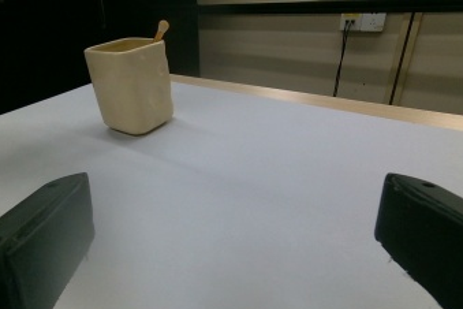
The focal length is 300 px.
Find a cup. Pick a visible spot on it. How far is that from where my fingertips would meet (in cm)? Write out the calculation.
Where the fingertips would meet: at (230, 181), depth ≈ 11.2 cm
Cup: at (127, 67), depth ≈ 34.7 cm
Ahead = object depth - fingertip depth = 34.7 - 11.2 = 23.5 cm
Right of the fingertips ≈ -10.2 cm
Down from the fingertips ≈ -11.9 cm
Total distance = √(ahead² + right² + down²) = √(23.5² + (-10.2)² + (-11.9)²) = 28.2 cm
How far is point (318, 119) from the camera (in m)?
0.395
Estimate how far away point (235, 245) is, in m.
0.226
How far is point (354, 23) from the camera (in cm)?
126.2
